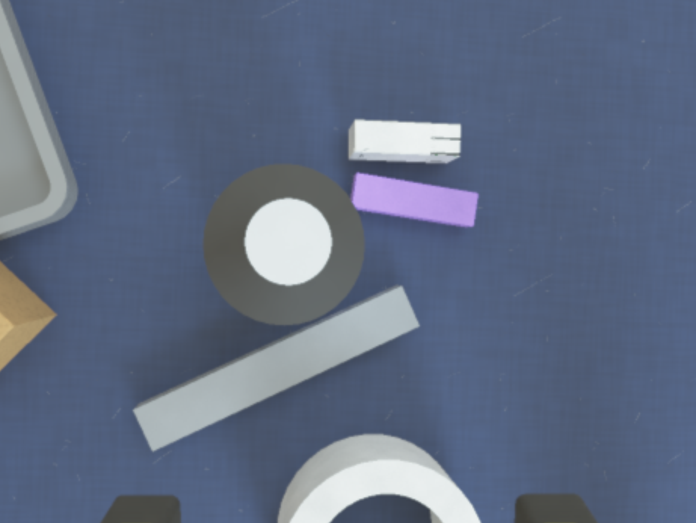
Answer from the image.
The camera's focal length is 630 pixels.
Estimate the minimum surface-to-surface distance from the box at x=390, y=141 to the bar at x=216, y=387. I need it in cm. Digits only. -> 7.4
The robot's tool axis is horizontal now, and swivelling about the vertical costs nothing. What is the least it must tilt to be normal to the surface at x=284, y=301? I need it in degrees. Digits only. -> 35
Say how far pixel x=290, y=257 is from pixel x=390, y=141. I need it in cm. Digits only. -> 15.3
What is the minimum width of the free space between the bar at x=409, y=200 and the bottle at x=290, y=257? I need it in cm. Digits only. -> 1.3
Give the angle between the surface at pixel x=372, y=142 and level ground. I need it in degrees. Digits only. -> 1
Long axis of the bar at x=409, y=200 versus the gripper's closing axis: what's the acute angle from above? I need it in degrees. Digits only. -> 9
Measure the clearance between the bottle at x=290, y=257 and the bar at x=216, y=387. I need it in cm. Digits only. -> 1.5
